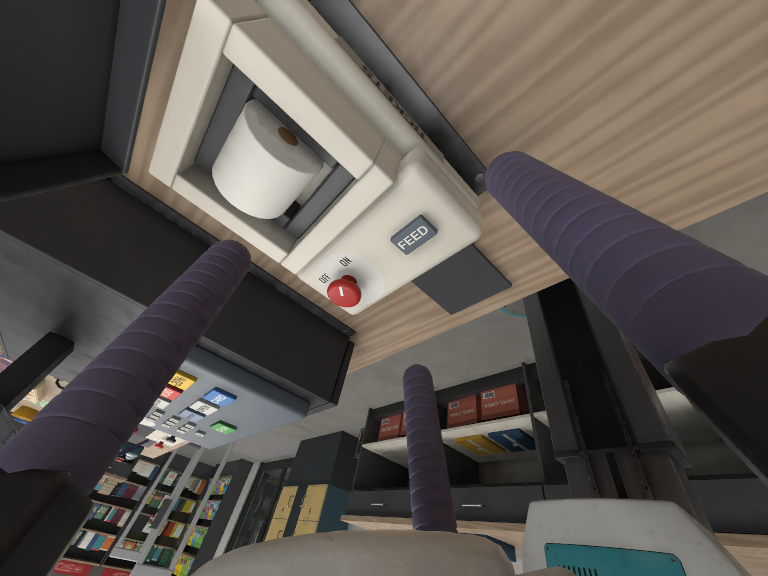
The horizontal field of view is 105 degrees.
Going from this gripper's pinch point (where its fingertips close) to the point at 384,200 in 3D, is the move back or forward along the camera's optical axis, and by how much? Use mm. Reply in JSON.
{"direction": "forward", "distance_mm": 80}

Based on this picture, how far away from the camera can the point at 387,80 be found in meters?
0.228

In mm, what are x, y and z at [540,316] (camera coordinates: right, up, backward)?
(550, -100, -1044)

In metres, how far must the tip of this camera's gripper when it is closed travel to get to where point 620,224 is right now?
0.099

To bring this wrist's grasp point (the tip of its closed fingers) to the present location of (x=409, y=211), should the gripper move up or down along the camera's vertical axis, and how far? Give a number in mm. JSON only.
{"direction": "up", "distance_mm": 53}

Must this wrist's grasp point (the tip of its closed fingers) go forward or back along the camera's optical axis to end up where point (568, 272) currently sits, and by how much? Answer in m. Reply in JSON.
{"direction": "back", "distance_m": 0.079}

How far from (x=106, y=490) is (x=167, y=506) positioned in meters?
2.274

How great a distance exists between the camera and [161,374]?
75mm

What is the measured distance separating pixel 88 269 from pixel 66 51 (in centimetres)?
22.1

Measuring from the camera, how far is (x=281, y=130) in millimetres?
203

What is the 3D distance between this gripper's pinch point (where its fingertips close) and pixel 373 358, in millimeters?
407

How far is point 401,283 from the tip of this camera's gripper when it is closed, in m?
0.139

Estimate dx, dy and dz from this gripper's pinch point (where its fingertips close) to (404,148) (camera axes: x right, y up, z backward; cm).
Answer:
(1.6, 10.2, -8.5)

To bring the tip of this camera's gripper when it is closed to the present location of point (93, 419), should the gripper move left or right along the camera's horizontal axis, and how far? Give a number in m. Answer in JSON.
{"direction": "left", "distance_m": 0.059}

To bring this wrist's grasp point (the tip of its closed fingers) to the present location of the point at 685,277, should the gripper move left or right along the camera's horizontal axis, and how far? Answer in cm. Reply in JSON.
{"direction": "right", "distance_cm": 4.0}

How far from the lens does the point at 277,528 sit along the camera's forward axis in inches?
130.72

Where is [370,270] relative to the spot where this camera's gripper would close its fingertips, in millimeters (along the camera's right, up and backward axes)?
(-12, 11, -132)

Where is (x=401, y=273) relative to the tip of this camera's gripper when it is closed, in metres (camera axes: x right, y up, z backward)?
(0.016, 0.008, -0.129)

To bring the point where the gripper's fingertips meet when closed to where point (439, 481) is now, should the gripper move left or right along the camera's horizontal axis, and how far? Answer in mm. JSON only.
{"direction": "right", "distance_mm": 23}

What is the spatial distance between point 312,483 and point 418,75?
4.016 m
